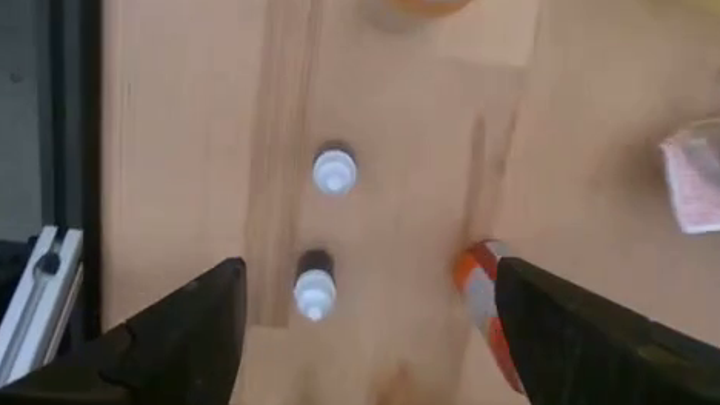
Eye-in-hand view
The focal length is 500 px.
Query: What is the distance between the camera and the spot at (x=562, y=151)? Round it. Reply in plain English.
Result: From where the picture was taken, the spot at (x=562, y=151) is about 0.23 m away.
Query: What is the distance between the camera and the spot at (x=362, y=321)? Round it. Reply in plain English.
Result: From where the picture was taken, the spot at (x=362, y=321) is about 0.25 m away.
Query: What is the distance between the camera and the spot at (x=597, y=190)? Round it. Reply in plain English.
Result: From where the picture was taken, the spot at (x=597, y=190) is about 0.24 m away.
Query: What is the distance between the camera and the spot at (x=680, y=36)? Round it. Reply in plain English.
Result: From where the picture was taken, the spot at (x=680, y=36) is about 0.22 m away.
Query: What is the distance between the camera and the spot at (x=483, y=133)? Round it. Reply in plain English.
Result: From where the picture was taken, the spot at (x=483, y=133) is about 0.23 m away.
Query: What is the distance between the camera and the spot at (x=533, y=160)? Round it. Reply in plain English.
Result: From where the picture was taken, the spot at (x=533, y=160) is about 0.23 m away.
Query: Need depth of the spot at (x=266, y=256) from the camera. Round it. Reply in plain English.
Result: From where the picture was taken, the spot at (x=266, y=256) is about 0.24 m away.
